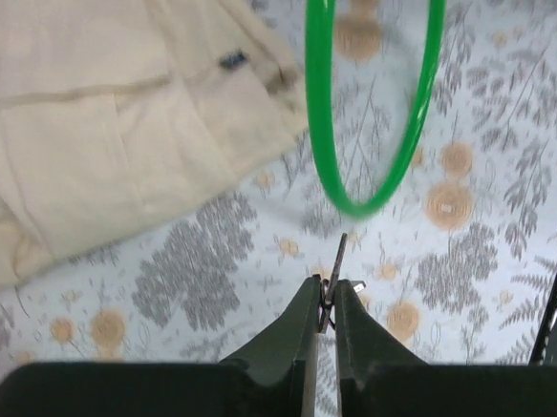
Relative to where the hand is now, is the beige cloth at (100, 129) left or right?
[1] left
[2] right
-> [1] left
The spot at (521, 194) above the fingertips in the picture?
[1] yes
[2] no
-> [1] yes
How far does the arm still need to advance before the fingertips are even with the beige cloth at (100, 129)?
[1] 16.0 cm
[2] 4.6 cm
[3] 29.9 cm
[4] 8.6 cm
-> [1] 16.0 cm
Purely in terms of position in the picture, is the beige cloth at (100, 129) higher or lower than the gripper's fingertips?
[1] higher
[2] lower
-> [1] higher
